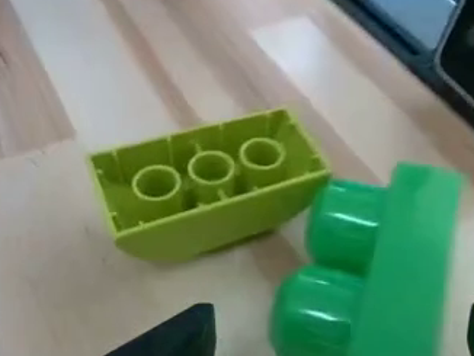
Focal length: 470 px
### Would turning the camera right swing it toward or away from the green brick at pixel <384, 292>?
toward

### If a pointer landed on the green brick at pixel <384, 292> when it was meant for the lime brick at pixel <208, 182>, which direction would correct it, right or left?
left

